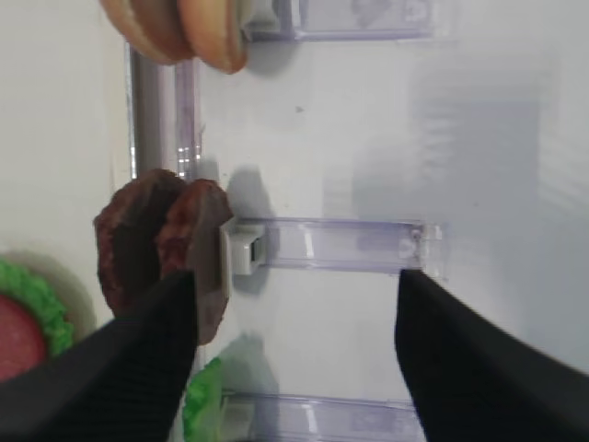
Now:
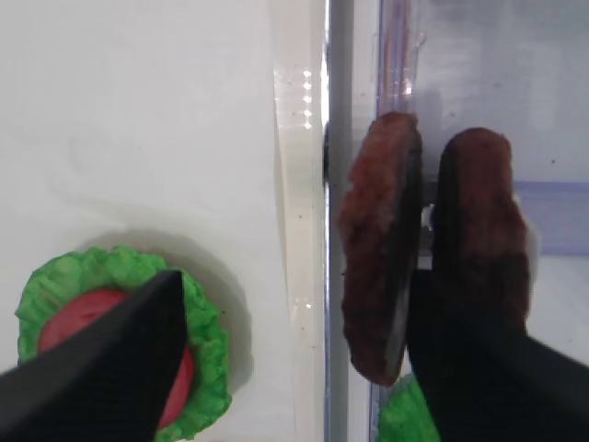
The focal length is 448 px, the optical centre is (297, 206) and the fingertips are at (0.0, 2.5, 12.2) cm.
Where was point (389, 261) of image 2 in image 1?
[117, 244]
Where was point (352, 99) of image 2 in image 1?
[164, 163]
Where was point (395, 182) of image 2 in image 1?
[130, 203]
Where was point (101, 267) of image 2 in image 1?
out of view
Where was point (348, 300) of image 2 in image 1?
[99, 269]
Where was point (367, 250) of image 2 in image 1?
[103, 237]
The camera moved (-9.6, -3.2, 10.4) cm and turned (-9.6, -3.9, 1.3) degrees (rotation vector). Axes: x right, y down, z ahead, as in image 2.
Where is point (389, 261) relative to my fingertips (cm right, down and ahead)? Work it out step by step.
Same point in image 1: (117, 244)
Lens distortion: small
Corrected for the turn = (117, 244) rotated by (9.6, 3.9, -1.3) degrees = (152, 172)
Parallax in x = 152 - 389 = -237 px
Pixels from centre = 152 - 297 = -145 px
Depth = (focal length * move right - pixels from centre * move ahead) / parallax = (448 * (-9.6) - (-145) * 10.4) / (-237) = (-4300.8 - (-1508)) / (-237) = -2792.8 / (-237) = 11.8 cm
Right of the camera = (x - centre x) * depth / focal length = (389 - 297) * 11.8 / 448 = 2.4 cm
Down from the camera = (y - centre y) * depth / focal length = (261 - 206) * 11.8 / 448 = 1.4 cm
From the fingertips = (right, down, depth) - fingertips = (2.4, 1.4, 11.8) - (0.0, 2.5, 12.2) = (2.4, -1.1, -0.4) cm
Between the fingers? maybe
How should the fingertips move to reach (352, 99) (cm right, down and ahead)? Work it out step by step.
Same point in image 1: (164, 163)
Lens distortion: small
Corrected for the turn = (164, 163) rotated by (9.6, 3.9, -1.3) degrees = (191, 90)
Parallax in x = 191 - 352 = -161 px
Pixels from centre = 191 - 297 = -106 px
Depth = (focal length * move right - pixels from centre * move ahead) / parallax = (448 * (-9.6) - (-106) * 10.4) / (-161) = (-4300.8 - (-1102.4)) / (-161) = -3198.4 / (-161) = 19.9 cm
Right of the camera = (x - centre x) * depth / focal length = (352 - 297) * 19.9 / 448 = 2.4 cm
Down from the camera = (y - centre y) * depth / focal length = (99 - 206) * 19.9 / 448 = -4.8 cm
From the fingertips = (right, down, depth) - fingertips = (2.4, -4.8, 19.9) - (0.0, 2.5, 12.2) = (2.4, -7.3, 7.7) cm
Between the fingers? no
